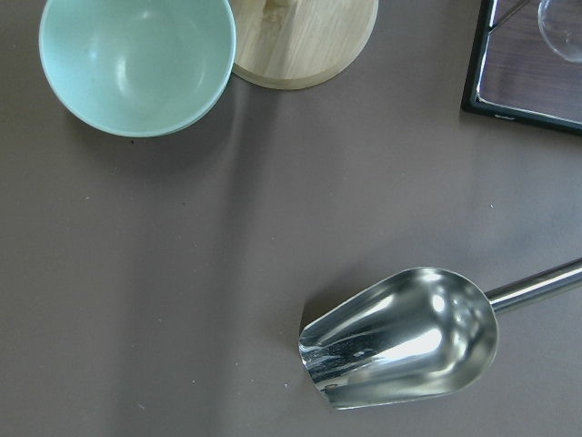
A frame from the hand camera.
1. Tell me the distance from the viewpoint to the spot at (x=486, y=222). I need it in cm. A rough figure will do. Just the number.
35
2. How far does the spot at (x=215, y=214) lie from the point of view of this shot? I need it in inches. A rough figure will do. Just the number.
14
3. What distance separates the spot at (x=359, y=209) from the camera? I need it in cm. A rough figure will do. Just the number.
35
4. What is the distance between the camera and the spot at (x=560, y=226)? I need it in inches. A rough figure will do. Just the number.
14
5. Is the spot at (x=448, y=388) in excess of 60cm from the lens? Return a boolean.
False
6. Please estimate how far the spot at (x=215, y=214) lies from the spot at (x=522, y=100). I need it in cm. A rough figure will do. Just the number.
27
